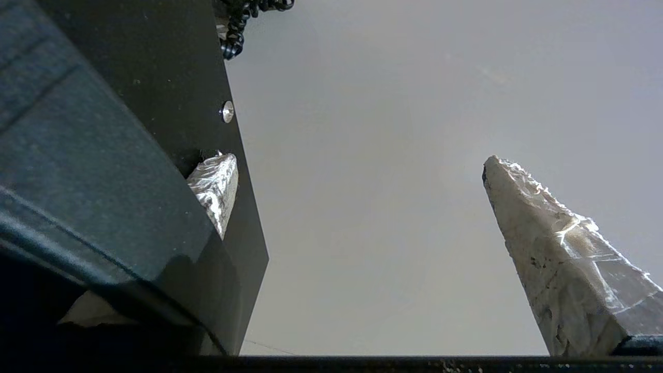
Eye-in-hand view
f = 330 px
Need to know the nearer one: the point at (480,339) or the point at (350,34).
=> point at (350,34)
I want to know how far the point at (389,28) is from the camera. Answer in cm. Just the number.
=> 28.7
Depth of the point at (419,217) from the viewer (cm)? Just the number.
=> 32.9
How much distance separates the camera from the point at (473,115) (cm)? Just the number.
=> 29.3
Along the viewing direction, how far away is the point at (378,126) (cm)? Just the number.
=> 31.2
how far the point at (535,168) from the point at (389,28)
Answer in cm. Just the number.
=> 17.9
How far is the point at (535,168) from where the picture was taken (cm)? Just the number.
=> 29.6
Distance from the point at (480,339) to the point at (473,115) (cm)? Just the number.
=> 23.3
